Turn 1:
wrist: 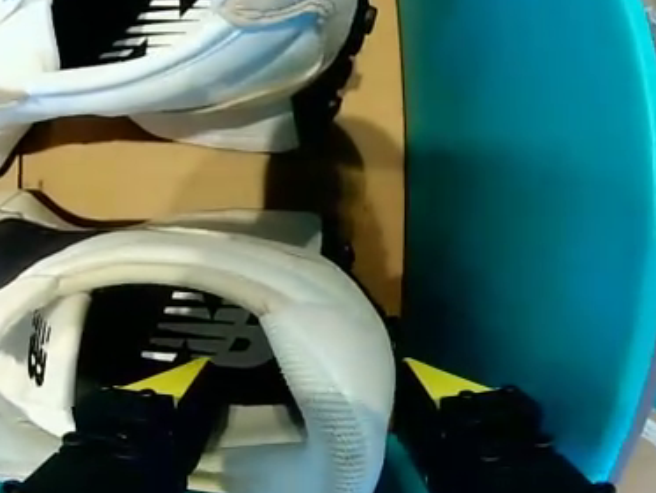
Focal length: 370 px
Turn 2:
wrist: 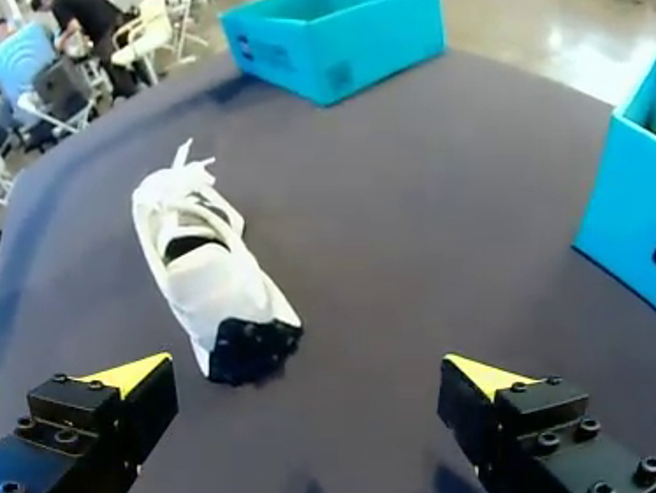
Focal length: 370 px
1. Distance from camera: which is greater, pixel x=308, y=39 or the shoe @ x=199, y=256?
pixel x=308, y=39
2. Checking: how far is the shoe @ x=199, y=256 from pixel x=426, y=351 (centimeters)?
18.1 cm
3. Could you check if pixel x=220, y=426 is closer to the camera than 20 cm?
nope
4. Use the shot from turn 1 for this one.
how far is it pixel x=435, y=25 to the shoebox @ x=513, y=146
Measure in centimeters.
7.5 cm
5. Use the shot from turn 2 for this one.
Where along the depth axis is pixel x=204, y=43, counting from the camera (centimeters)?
368.9 cm
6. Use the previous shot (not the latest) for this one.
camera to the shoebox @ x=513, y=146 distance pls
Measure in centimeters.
9.3 cm
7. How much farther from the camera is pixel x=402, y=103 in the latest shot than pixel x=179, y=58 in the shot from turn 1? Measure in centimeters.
44.4 cm
